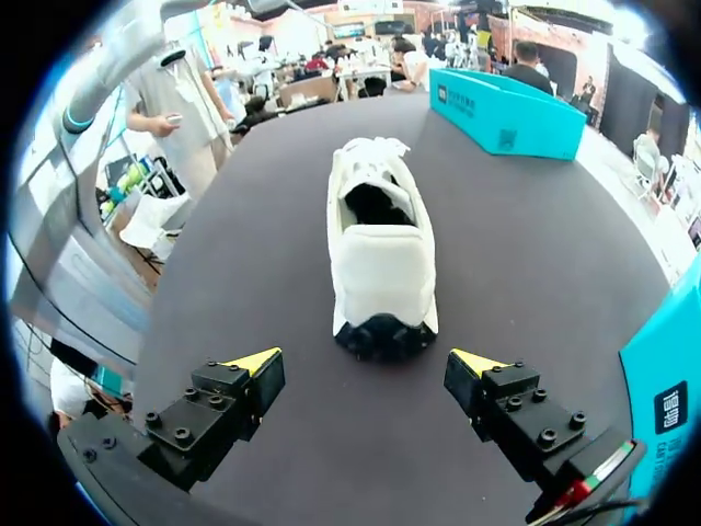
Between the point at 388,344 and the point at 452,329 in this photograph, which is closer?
the point at 388,344

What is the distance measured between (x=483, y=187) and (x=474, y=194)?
0.093 ft

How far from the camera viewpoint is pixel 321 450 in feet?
0.47

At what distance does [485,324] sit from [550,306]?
86mm

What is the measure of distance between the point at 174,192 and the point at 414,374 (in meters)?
2.33

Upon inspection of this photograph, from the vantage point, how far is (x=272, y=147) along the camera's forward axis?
0.52m

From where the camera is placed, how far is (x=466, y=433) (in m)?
0.14

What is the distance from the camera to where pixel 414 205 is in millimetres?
174

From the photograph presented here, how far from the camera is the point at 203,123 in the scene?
0.72m

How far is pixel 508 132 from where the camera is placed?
0.33m

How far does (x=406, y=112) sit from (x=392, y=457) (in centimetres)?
74.4

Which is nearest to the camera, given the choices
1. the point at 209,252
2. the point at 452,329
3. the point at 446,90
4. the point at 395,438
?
the point at 395,438

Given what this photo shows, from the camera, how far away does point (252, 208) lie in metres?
0.35

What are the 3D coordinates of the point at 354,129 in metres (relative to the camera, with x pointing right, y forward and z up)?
(-0.030, 0.496, 0.345)

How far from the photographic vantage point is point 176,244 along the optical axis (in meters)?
0.33

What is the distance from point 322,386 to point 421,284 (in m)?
0.13

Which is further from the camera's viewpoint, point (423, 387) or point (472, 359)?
point (423, 387)

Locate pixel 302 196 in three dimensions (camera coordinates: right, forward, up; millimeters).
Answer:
(-100, 342, 115)

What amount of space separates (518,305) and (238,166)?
641 millimetres

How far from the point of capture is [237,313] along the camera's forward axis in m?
0.23

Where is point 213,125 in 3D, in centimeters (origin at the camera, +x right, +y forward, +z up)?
(-75.3, 77.8, 70.7)

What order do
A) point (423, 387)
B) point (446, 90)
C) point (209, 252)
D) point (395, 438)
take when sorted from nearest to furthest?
1. point (395, 438)
2. point (423, 387)
3. point (209, 252)
4. point (446, 90)

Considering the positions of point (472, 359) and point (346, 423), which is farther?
point (346, 423)
